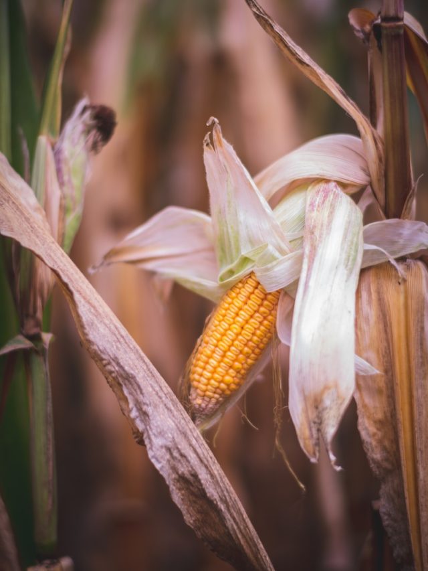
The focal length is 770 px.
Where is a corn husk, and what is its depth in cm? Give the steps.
Location: (325, 316)
Edge pixels: (315, 461), (333, 182)
Size in pixels = √((333 − 315)² + (461 − 182)²) = 280 px
Physical size ≈ 17.7 cm
Distance from the camera = focal length × physical size ÷ size in pixels = 770 × 17.7 ÷ 280 = 48.7 cm
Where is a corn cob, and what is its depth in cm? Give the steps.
Location: (231, 344)
Edge pixels: (195, 419), (261, 284)
Size in pixels = √((261 − 195)² + (419 − 284)²) = 150 px
Physical size ≈ 10.4 cm
Distance from the camera = focal length × physical size ÷ size in pixels = 770 × 10.4 ÷ 150 = 53.4 cm
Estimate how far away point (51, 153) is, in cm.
56.5
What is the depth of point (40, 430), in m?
0.54
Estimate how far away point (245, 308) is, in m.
0.53
